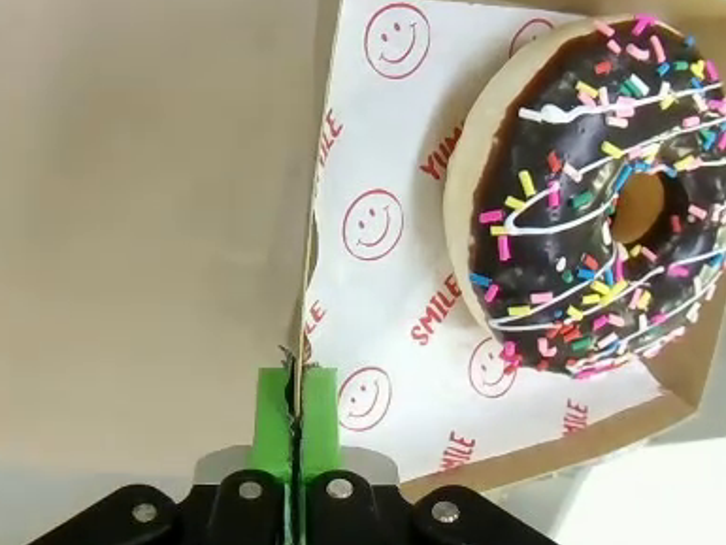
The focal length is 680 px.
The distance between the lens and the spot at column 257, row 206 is 45.4 cm.
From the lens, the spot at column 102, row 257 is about 41.4 cm away.
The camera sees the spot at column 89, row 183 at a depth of 39.5 cm.
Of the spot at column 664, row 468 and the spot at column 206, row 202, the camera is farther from the spot at column 664, row 468.
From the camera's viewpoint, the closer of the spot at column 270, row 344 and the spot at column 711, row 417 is the spot at column 270, row 344.
